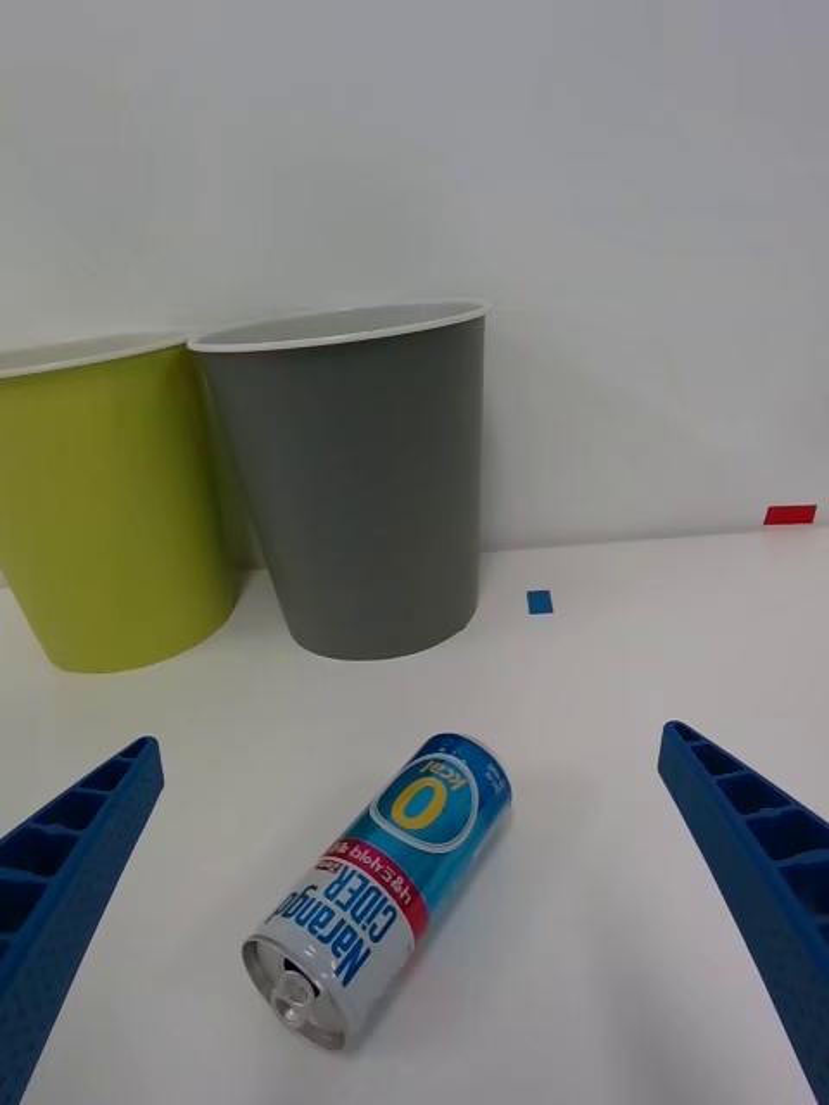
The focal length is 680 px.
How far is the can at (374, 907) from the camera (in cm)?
28.2
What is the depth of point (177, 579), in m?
0.505
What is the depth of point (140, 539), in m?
0.474
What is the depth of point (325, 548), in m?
0.450
